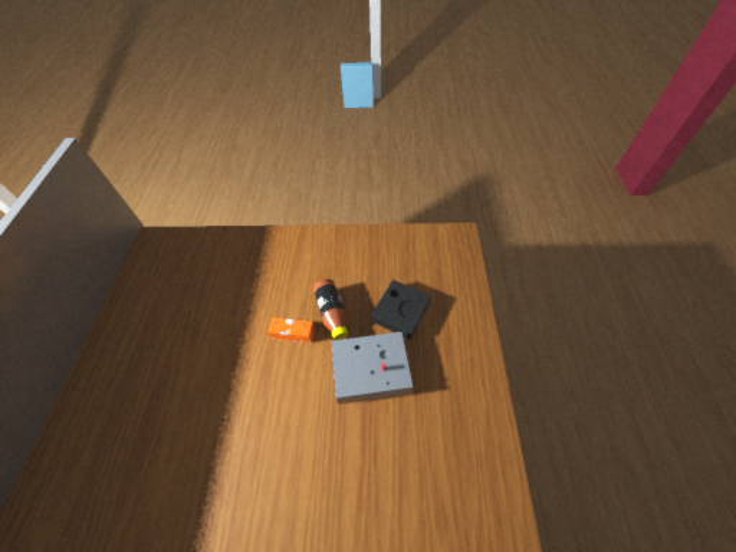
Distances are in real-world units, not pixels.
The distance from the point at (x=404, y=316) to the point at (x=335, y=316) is 143 mm.
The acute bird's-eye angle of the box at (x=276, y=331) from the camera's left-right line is 7 degrees.
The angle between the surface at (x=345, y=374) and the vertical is 90 degrees.
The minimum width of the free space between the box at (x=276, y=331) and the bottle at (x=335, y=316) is 21 mm.
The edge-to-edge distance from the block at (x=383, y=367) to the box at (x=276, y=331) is 49 mm.
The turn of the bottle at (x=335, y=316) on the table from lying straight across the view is 71 degrees.
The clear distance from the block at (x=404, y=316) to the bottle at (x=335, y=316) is 51 mm.
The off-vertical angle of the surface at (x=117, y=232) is 0 degrees.
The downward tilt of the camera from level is 55 degrees.
